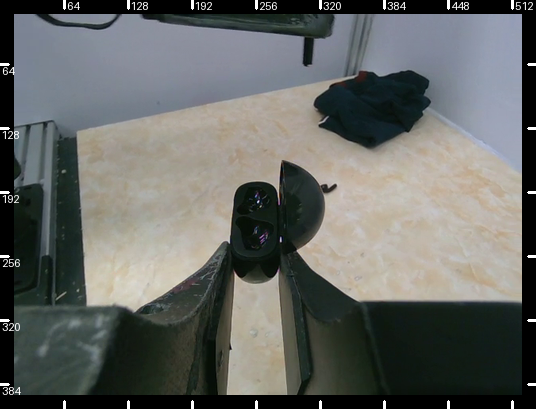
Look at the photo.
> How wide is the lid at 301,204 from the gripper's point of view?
1.8 centimetres
